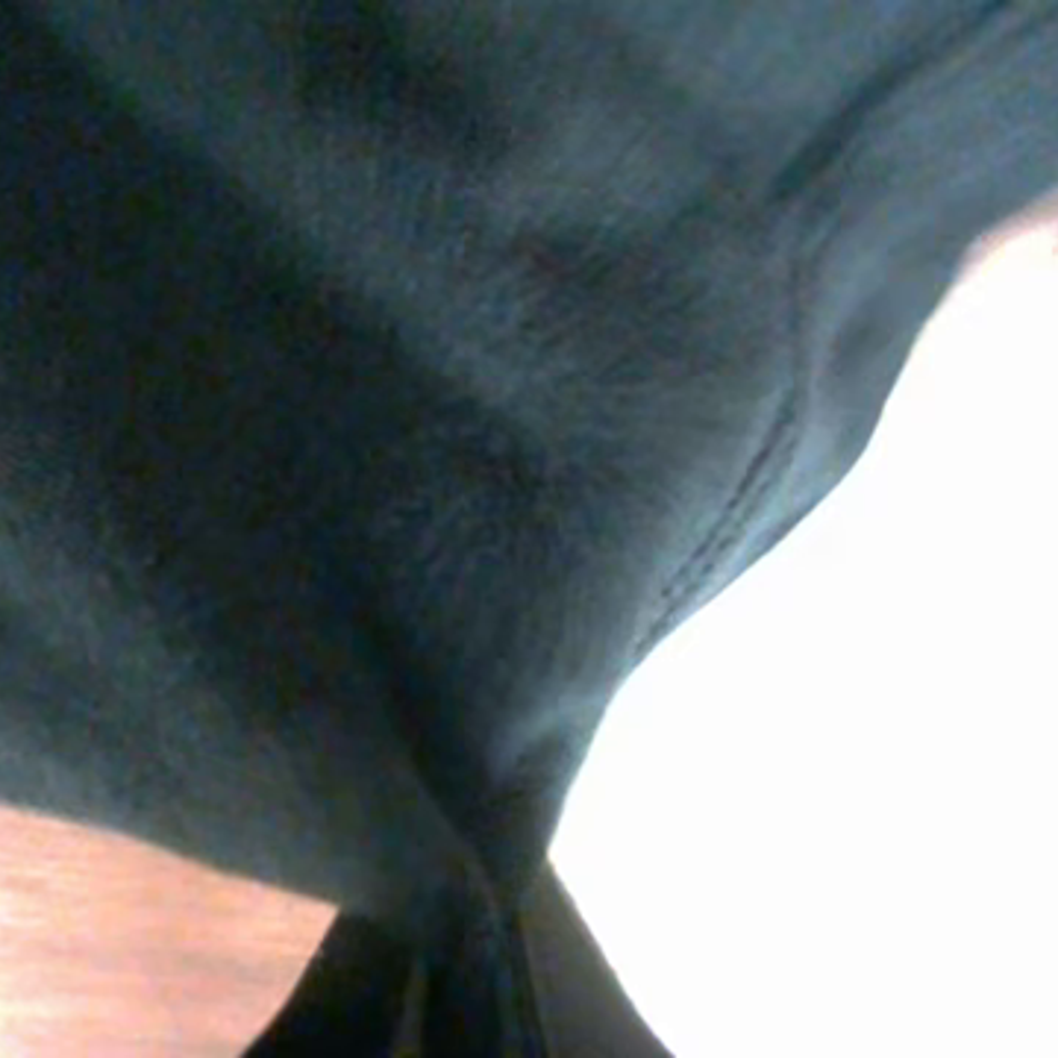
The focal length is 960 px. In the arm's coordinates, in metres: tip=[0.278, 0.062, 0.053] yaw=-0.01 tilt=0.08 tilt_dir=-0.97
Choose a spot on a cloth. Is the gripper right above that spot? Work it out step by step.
Cloth: pixel (192, 380)
Going straight down, the gripper lands at: (441, 584)
Offset right in the image: about -0.034 m
Offset up in the image: about 0.031 m
Image right, in the arm's axes = (cos(yaw), sin(yaw)) = (cos(-0.01), sin(-0.01)) = (1.000, -0.010)
Image up, in the arm's axes = (-sin(yaw), cos(yaw)) = (0.010, 1.000)
Move = offset right * image right + offset up * image up = -0.034 * (1.000, -0.010) + 0.031 * (0.010, 1.000) = (-0.034, 0.031) m
Goal = tip + move = (0.278, 0.062) + (-0.034, 0.031) = (0.244, 0.093) m
Length of the move = sqrt((-0.034)^2 + 0.031^2) = 0.046 m
Lined up (within 0.02 m)? 0.046 >= 0.02, so no
